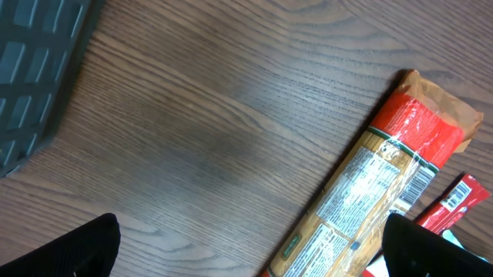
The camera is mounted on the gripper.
the pasta bag at column 370, row 191 camera distance: 9 inches
the pasta bag at column 370, row 191 left-right offset: right: 5 inches
